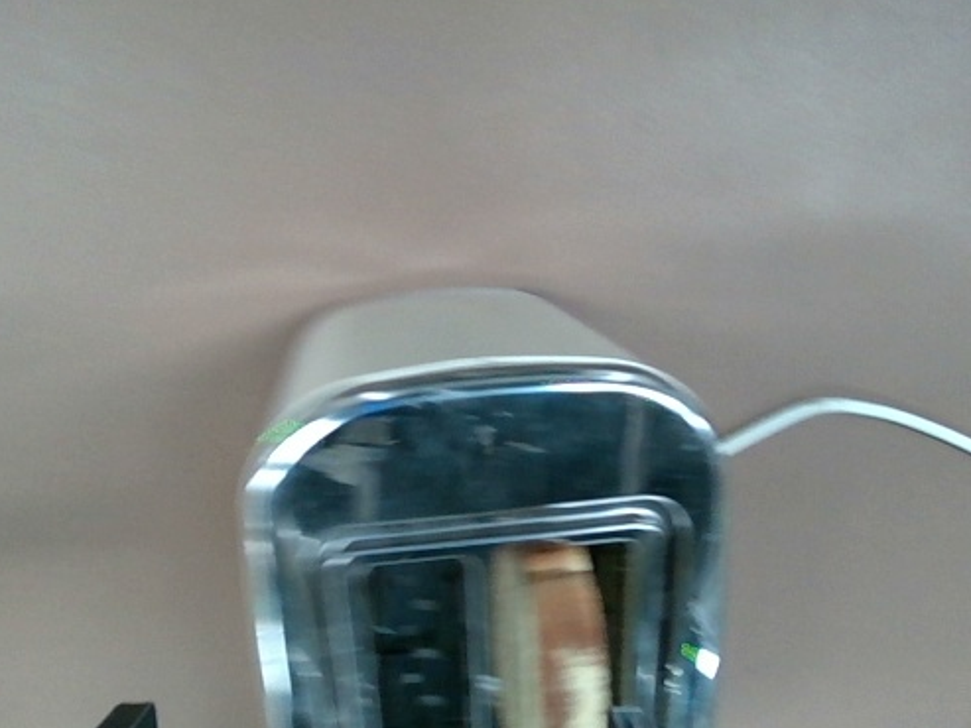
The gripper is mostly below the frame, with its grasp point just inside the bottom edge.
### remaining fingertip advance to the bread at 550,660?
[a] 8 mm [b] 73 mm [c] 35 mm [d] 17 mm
b

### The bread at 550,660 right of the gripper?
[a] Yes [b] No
a

